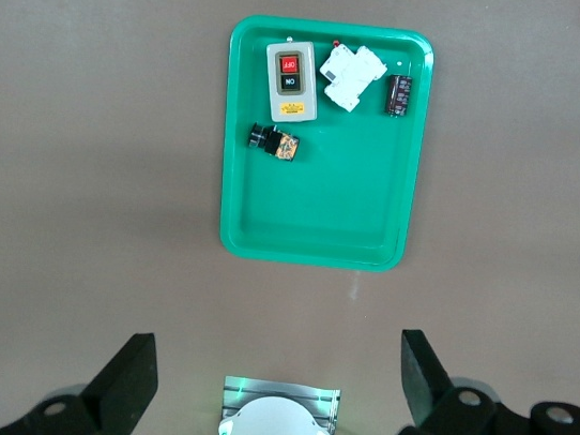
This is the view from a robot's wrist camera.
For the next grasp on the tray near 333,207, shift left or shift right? Right.
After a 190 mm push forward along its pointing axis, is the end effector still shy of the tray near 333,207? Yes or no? Yes.
